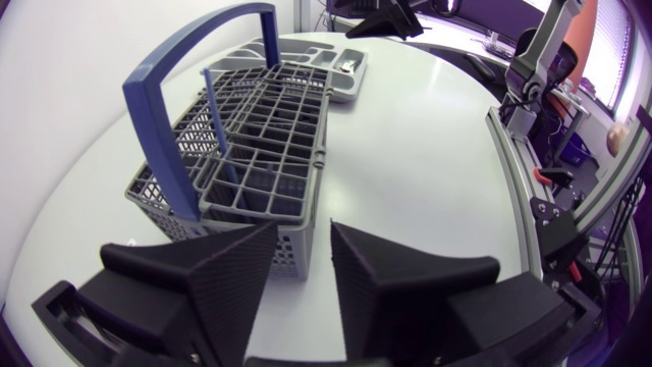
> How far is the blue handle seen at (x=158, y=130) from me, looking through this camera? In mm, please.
85
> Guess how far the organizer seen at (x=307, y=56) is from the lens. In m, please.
0.514
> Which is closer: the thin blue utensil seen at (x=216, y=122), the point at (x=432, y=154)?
thin blue utensil seen at (x=216, y=122)
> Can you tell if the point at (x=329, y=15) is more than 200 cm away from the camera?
No
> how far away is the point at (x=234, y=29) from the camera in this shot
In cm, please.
80.7
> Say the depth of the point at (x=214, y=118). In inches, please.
5.6
